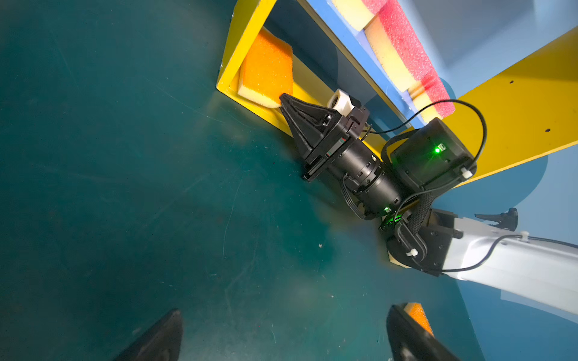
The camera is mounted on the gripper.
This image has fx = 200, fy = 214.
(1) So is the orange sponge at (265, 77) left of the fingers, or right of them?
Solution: left
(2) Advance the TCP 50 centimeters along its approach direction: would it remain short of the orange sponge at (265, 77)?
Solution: no
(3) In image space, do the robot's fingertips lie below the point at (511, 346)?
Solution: no
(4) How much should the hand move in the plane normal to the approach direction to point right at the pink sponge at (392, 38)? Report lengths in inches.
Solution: 5 to the right, 5 up
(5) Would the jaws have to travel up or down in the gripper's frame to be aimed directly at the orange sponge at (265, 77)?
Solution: up
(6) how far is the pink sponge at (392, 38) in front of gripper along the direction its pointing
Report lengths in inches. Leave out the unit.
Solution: 9
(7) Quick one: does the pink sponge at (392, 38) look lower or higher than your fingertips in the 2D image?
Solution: higher
